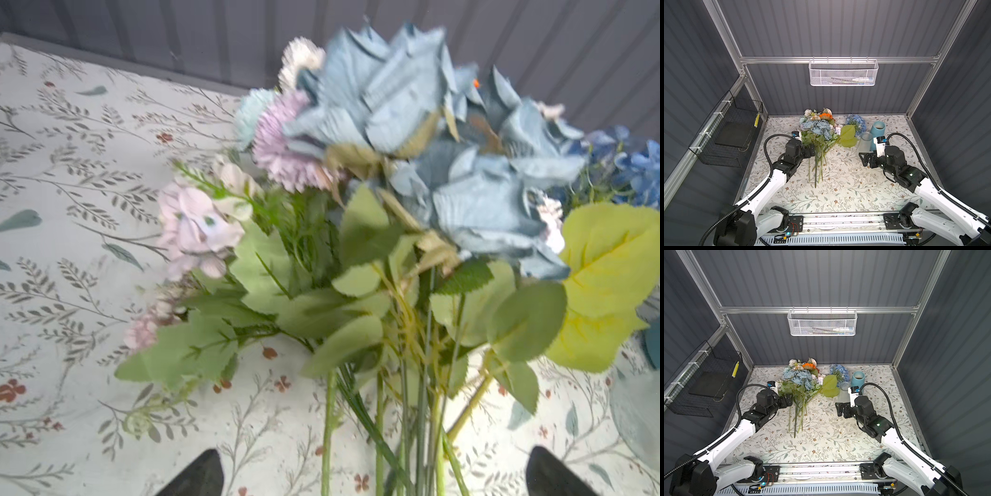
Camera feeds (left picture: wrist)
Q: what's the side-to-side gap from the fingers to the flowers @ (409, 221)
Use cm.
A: 2.0 cm to the right, more or less.
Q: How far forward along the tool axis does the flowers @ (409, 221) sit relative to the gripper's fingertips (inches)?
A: 3.6 in in the pointing direction.
